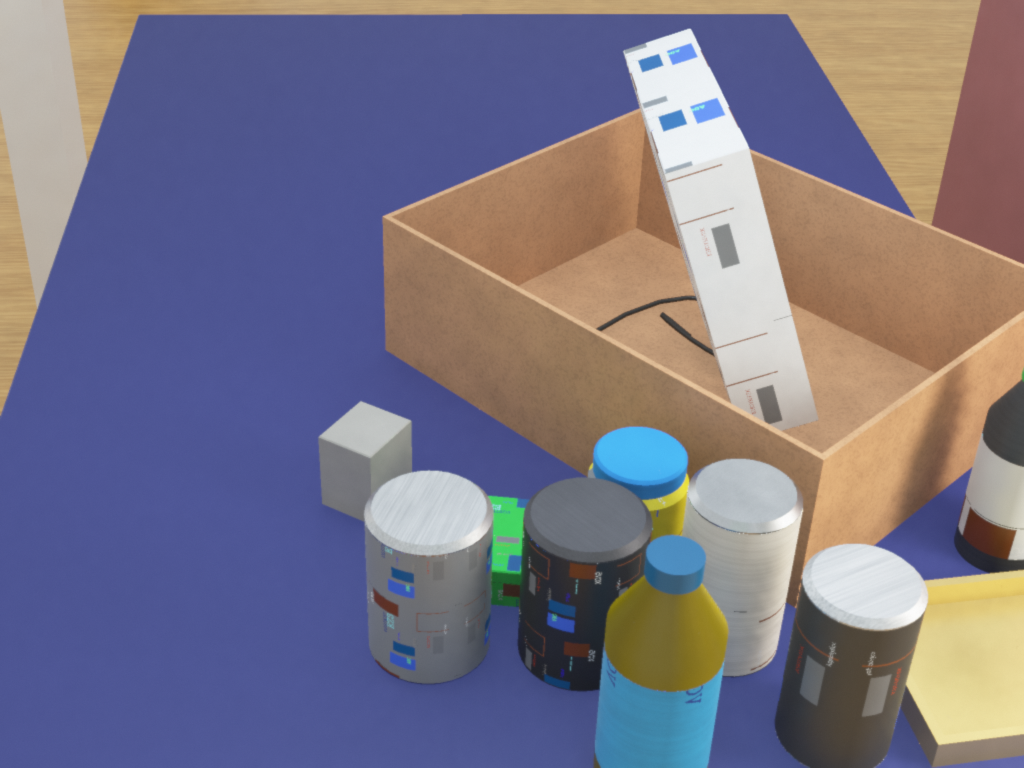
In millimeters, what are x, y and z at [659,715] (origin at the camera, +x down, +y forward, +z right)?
(171, 758, 76)

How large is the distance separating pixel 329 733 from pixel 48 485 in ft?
1.006

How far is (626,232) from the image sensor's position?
1.328m

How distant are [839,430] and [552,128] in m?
0.551

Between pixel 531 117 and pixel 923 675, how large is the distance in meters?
0.817

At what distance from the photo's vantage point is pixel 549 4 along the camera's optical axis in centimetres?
348.3

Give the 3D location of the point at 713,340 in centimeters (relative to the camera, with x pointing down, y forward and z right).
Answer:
(-2.8, 95.8, 13.1)

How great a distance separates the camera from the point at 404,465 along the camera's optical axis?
1.005m

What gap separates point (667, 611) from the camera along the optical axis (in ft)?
2.417

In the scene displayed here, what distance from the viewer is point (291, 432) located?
107.5 centimetres

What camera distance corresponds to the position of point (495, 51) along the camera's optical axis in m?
1.671

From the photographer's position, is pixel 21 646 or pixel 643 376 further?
pixel 643 376

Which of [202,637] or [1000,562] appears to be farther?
[1000,562]

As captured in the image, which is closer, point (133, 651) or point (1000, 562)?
point (133, 651)

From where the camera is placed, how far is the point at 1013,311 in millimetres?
1084

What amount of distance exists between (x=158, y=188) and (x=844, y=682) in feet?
2.802

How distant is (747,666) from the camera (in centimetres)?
87.9
